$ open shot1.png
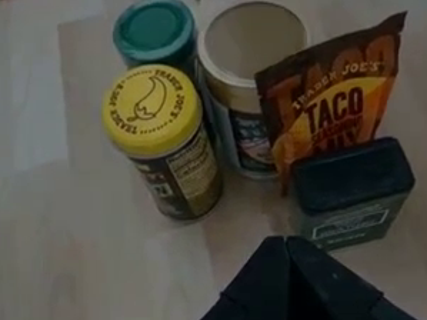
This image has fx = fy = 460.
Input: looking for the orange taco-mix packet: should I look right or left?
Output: right
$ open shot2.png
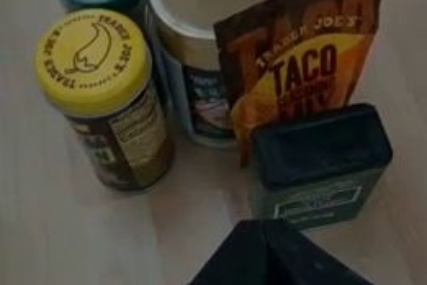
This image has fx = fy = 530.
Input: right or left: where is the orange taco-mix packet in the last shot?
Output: right
